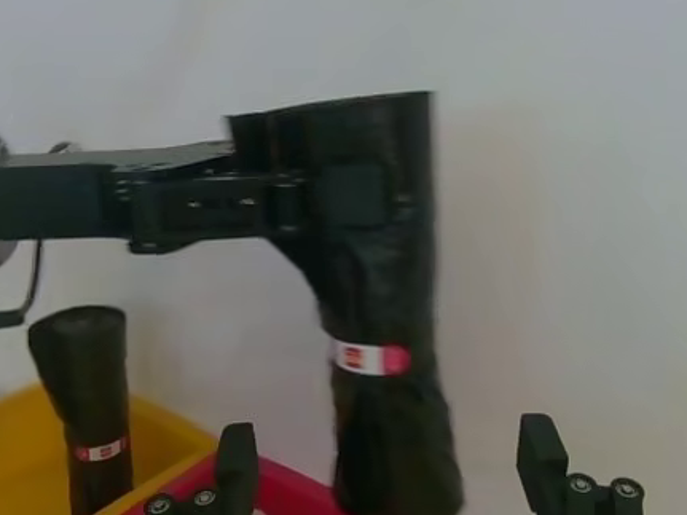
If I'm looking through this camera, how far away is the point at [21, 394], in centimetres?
49.4 centimetres
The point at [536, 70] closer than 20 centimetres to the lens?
Nope
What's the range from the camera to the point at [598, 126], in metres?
0.285 metres
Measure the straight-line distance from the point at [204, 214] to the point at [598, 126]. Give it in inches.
7.5 inches
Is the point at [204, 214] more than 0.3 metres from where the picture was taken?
Nope
